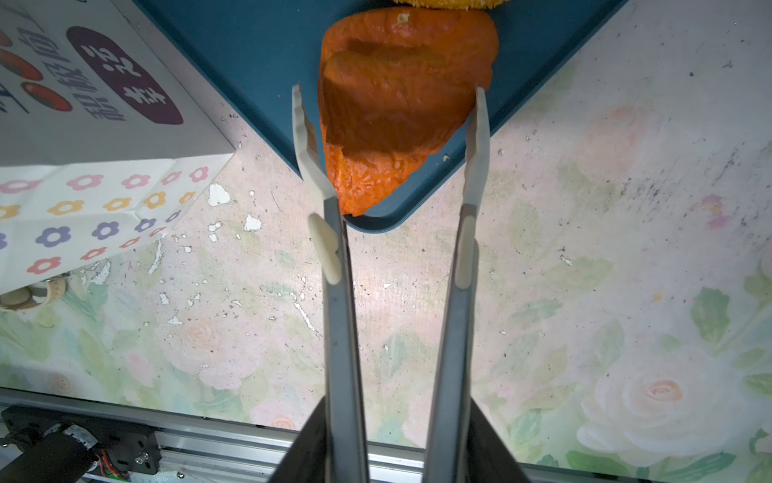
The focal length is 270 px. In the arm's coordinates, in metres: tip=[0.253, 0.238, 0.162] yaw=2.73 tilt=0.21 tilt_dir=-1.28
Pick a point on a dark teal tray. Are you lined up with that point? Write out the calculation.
Dark teal tray: pixel (253, 44)
Where the gripper would land: (413, 260)
Error right in the image ≈ -0.116 m
Error up in the image ≈ 0.149 m
Image right, in the arm's axes = (cos(yaw), sin(yaw)) = (cos(2.73), sin(2.73)) = (-0.916, 0.400)
Image up, in the arm's axes = (-sin(yaw), cos(yaw)) = (-0.400, -0.916)
Move = error right * image right + error up * image up = -0.116 * (-0.916, 0.400) + 0.149 * (-0.400, -0.916) = (0.047, -0.183) m
Target = tip + move = (0.253, 0.238) + (0.047, -0.183) = (0.300, 0.055) m
Length of the move = sqrt(0.047^2 + (-0.183)^2) = 0.189 m
Lined up (within 0.02 m)? 0.189 >= 0.02, so no
